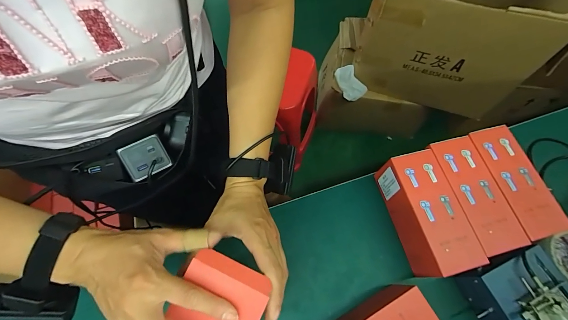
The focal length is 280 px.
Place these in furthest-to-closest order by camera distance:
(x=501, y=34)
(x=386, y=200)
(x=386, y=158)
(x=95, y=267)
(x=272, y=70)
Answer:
(x=386, y=158) → (x=501, y=34) → (x=386, y=200) → (x=272, y=70) → (x=95, y=267)

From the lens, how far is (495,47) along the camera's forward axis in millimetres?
740

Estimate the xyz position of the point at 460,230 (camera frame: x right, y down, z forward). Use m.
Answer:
(0.259, 0.104, 0.405)

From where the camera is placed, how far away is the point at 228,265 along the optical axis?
26.9cm

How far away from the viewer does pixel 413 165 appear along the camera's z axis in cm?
44.6

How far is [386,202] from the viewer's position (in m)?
0.50

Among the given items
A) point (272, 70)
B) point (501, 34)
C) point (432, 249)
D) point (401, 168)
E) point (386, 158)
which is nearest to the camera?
point (272, 70)

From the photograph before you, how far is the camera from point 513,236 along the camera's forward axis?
0.40 m

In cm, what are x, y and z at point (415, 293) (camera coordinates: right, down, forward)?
(17.3, 17.5, 36.4)

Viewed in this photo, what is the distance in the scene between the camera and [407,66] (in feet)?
3.05

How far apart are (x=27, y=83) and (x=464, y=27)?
92.6 cm

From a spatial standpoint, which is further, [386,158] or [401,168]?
[386,158]

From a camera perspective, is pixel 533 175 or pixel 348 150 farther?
pixel 348 150

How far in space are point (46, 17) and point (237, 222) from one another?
0.23 metres

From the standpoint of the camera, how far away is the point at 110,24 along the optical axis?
0.529 feet

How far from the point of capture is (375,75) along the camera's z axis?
100.0 centimetres

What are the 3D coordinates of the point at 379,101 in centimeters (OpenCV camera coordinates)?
(38.2, -23.5, 111.0)

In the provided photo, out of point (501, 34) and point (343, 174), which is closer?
point (501, 34)

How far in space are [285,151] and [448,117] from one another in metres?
1.27

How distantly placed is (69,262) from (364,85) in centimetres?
98.5

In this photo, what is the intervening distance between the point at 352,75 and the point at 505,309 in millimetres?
826

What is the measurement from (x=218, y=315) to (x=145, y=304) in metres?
0.06

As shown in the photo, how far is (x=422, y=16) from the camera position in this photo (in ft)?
2.33
